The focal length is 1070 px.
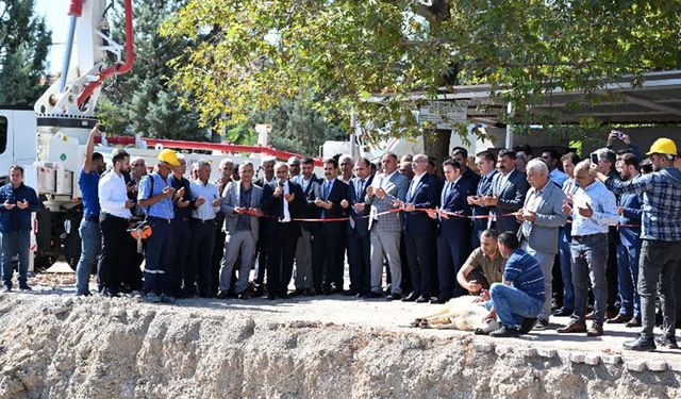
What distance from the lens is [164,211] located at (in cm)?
1373

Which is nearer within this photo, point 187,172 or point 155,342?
point 155,342

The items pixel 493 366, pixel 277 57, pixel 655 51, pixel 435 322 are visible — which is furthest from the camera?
pixel 277 57

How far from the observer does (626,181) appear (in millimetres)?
10984

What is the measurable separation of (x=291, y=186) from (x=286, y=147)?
24580 mm

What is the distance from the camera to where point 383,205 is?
14.6 m

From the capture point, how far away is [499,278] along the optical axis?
11359 mm

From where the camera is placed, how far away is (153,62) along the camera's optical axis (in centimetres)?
3866

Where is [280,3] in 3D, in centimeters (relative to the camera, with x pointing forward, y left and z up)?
(1811, 101, 330)

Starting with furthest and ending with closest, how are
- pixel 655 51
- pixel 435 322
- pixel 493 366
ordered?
pixel 655 51
pixel 435 322
pixel 493 366

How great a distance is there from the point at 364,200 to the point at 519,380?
6.01 metres

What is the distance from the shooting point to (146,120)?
37.2 metres

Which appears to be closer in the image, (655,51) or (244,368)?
(244,368)

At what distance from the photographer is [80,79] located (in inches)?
846

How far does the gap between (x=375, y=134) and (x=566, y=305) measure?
566 cm

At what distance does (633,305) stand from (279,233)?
5039 mm

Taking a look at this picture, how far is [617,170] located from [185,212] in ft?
18.3

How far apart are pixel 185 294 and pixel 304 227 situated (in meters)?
2.01

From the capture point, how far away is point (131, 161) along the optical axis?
15719 mm

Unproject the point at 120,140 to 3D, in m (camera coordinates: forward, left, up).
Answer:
(20.75, 4.24, 1.13)

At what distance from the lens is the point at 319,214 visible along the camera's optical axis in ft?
50.6

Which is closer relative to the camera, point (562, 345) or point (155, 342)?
point (562, 345)

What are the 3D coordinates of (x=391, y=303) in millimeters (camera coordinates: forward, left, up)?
(14070, -662, -1366)
